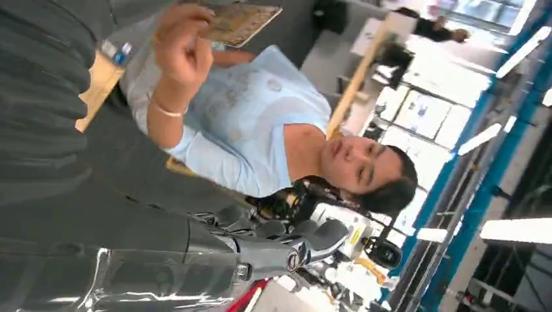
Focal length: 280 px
**Where along the depth axis is the spot at (238, 169), counting from the camera?
A) 30 inches
B) 10 inches
C) 17 inches
D) 5 inches**
A) 30 inches

**Determine the distance from the spot at (247, 126) to the spot at (238, 169).
A) 8 inches
B) 5 inches**
B) 5 inches

**Determine the distance from the spot at (273, 106) to the spot at (242, 153).
A) 6 inches
B) 12 inches
C) 25 inches**
A) 6 inches

**Which is farther from the spot the photo was taken from, the spot at (289, 97) or the spot at (388, 155)?
A) the spot at (289, 97)
B) the spot at (388, 155)**
A) the spot at (289, 97)

**Estimate the camera's range to the spot at (247, 126).
A) 17 inches
B) 30 inches
C) 5 inches
D) 9 inches**
B) 30 inches

**Camera distance of the spot at (242, 153)?
A) 30 inches
B) 21 inches**
A) 30 inches

